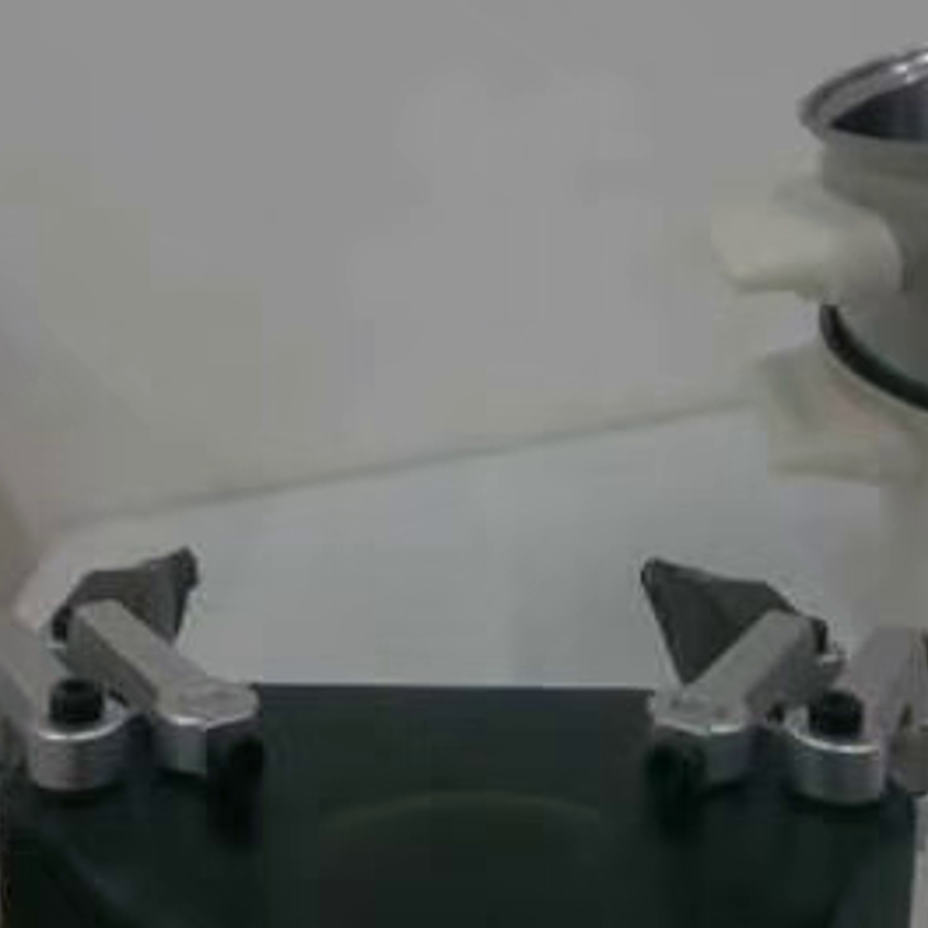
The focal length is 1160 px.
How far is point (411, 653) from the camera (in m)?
0.531
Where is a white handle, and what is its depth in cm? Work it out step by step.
Location: (807, 243)
Opposite edges: (716, 241), (894, 241)
Size in pixels = 894 - 716 = 178 px
Actual size ≈ 5.0 cm
Depth = focal length · actual size / size in pixels = 1160 · 5.0 / 178 = 32.6 cm
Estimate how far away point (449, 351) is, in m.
0.699
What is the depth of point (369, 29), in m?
0.653
